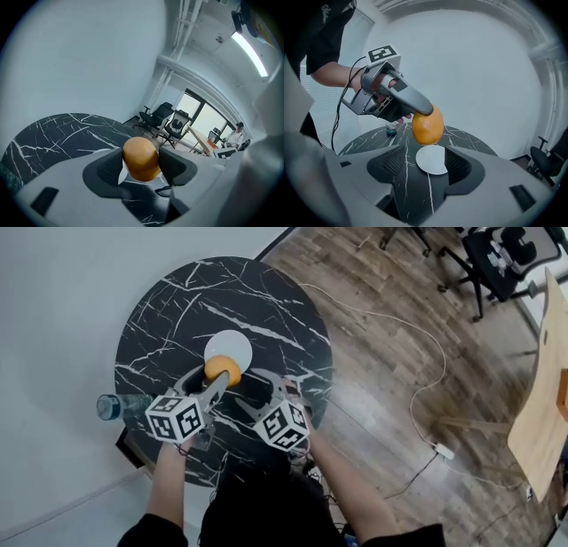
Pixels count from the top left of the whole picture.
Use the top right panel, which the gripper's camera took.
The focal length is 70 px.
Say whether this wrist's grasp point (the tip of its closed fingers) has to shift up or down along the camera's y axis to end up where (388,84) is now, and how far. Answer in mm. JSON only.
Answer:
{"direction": "up", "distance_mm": 107}

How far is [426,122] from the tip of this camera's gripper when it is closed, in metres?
0.039

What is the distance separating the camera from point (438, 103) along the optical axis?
2.278 feet

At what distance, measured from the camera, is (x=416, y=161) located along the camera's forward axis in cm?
22.6

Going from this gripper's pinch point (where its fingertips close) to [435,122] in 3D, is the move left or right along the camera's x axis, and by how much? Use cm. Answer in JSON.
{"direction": "right", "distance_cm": 2.6}

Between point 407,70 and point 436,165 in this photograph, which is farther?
point 407,70

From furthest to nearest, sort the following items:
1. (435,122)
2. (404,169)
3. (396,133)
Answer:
(396,133)
(404,169)
(435,122)

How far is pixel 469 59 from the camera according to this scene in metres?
0.535

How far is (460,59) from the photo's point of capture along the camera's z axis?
0.561m

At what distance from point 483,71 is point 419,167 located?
965mm

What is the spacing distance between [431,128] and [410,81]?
0.719 m

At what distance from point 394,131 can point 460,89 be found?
70.4cm

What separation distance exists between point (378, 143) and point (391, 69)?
364 millimetres

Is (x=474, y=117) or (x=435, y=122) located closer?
(x=435, y=122)

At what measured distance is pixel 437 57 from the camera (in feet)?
2.000

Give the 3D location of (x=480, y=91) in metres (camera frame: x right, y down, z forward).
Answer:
(0.566, -0.225, 0.577)

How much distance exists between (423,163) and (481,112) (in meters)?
0.755

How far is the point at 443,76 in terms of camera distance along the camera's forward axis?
2.089 feet

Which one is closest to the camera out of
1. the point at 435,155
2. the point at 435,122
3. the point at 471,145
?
the point at 435,122

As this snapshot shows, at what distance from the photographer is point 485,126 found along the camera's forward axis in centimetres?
62.0

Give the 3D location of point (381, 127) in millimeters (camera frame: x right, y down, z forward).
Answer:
(-366, 120, 484)

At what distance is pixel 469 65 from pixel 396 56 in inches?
30.90

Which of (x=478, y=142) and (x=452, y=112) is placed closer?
(x=478, y=142)

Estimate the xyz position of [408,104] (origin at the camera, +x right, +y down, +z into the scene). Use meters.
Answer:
(-0.030, -0.014, 0.116)

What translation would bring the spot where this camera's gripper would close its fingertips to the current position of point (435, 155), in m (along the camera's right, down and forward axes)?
(0.045, 0.128, 0.149)

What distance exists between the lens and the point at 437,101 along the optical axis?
0.693 m

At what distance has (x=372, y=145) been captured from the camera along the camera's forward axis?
26.9cm
